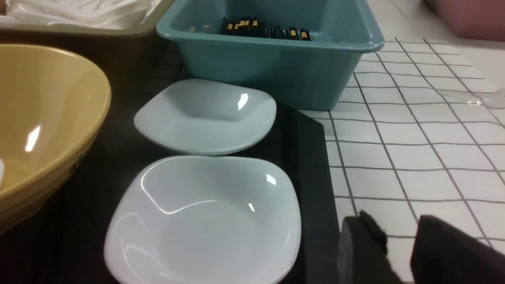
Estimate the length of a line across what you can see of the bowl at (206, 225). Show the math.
Real span ~ 12.7 cm
Edges: (111, 219), (300, 219)
Span in pixels = 300 - 111 = 189 px
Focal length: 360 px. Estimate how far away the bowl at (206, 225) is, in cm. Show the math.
Distance from the camera = focal length * real span / span in pixels = 360 * 12.7 / 189 = 24.2 cm
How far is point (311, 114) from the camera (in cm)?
41.3
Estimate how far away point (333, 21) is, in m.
0.55
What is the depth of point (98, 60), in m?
0.37
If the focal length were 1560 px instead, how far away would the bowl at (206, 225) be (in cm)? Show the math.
Distance from the camera = focal length * real span / span in pixels = 1560 * 12.7 / 189 = 104.8 cm
